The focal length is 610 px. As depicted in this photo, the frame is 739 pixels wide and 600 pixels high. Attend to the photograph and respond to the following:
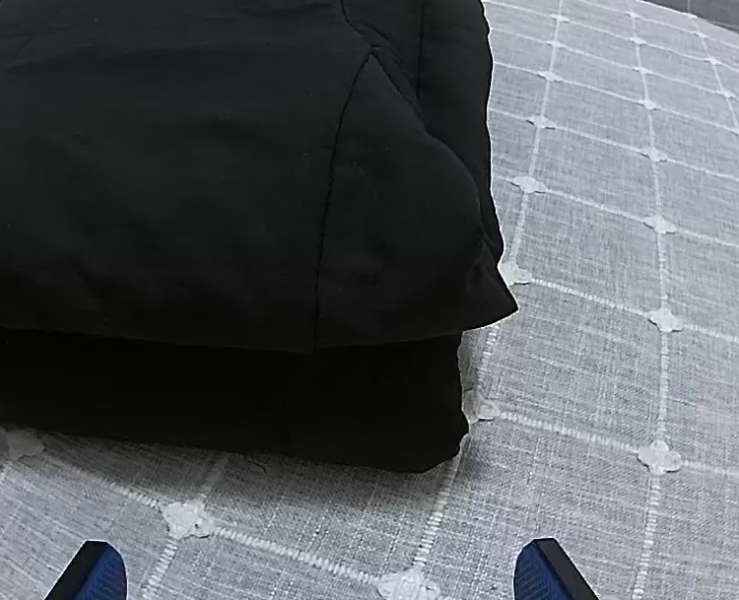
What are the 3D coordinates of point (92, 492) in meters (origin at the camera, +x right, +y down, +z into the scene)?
(-0.091, 0.061, 0.178)

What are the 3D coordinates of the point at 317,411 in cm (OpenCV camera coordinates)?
(-1.5, 3.3, 18.0)

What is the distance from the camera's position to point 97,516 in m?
0.17

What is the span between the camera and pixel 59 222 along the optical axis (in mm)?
153

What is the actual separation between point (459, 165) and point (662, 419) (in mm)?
122

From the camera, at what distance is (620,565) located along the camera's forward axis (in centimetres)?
16.8

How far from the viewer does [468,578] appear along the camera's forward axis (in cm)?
16.5

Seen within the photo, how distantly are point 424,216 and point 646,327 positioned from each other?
5.18 inches

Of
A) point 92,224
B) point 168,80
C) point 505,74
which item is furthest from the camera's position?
point 505,74

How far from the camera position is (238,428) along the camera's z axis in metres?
0.18

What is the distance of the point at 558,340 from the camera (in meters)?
0.23

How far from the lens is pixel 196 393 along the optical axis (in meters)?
0.18

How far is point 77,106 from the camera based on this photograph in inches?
7.15

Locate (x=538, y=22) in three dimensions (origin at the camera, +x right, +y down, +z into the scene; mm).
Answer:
(138, -228, 449)

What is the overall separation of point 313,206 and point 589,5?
47.4cm

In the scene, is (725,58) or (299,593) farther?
(725,58)

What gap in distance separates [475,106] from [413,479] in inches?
5.22

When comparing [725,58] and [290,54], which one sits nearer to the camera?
[290,54]

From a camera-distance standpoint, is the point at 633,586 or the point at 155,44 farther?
the point at 155,44

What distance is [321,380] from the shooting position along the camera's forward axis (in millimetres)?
180

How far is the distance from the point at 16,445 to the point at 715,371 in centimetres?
27.1

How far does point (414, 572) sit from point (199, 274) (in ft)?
0.34

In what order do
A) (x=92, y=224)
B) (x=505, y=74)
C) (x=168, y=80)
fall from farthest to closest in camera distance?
1. (x=505, y=74)
2. (x=168, y=80)
3. (x=92, y=224)
